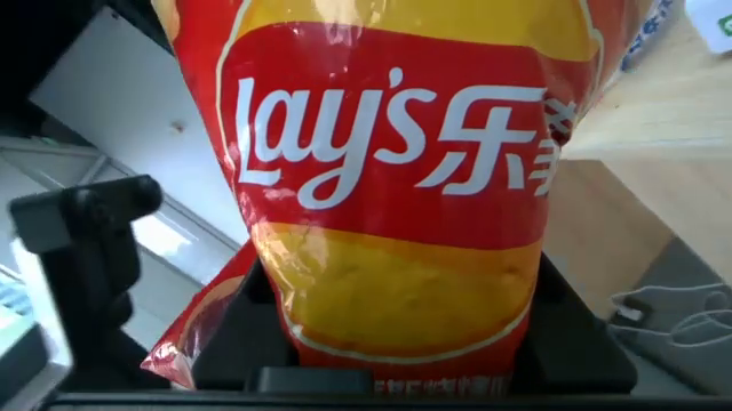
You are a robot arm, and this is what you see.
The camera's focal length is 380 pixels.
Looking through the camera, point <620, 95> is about 15.8 inches away.
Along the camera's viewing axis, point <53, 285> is 7.5 inches out.
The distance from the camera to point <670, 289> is 47.2 inches.
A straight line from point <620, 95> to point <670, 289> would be 44.6 inches long.
